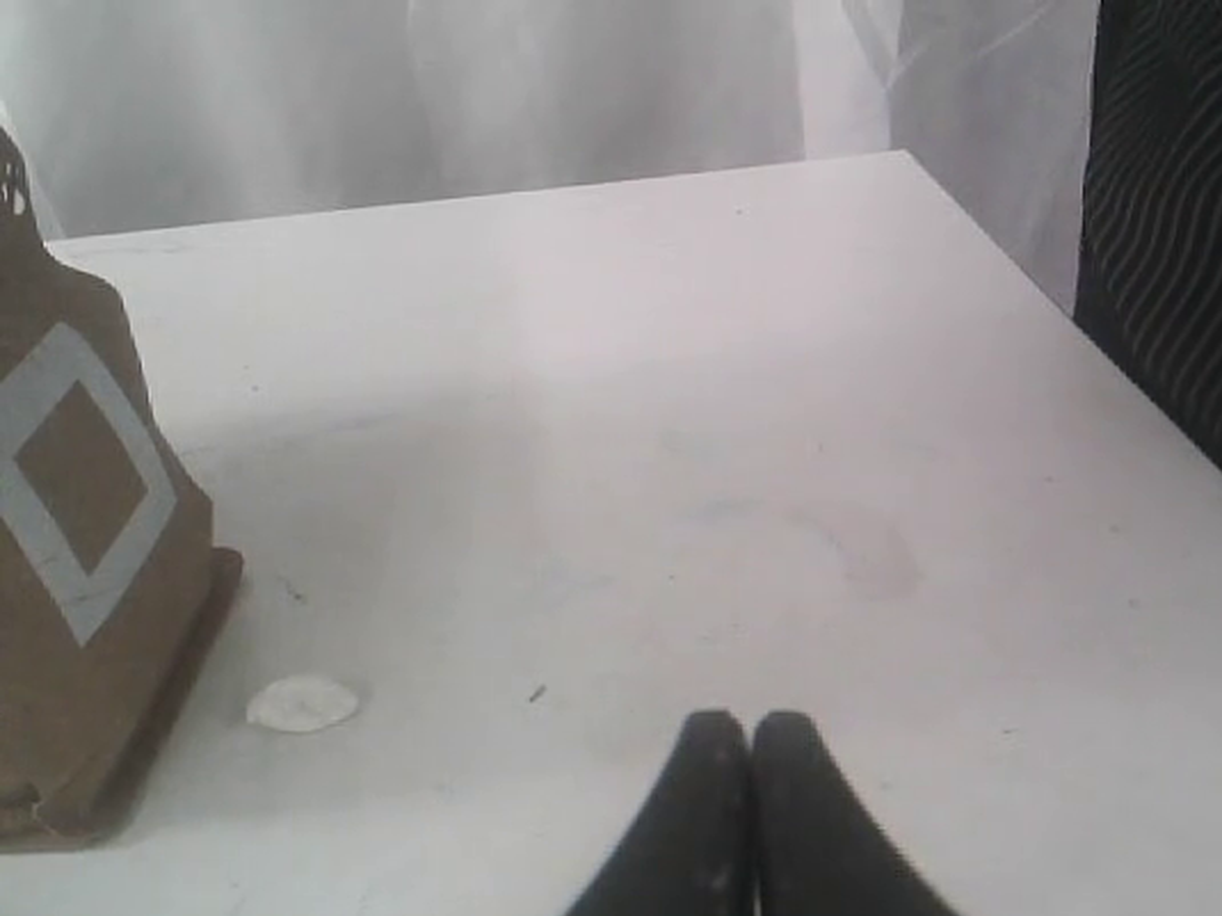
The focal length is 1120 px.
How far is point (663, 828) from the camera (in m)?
0.092
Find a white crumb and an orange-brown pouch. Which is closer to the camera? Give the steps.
White crumb: pixel (304, 706), depth ≈ 35.0 cm
Orange-brown pouch: pixel (92, 620), depth ≈ 31.1 cm
Depths: 31.1 < 35.0
Closer to the camera: orange-brown pouch
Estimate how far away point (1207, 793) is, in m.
0.310
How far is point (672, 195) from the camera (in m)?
0.682
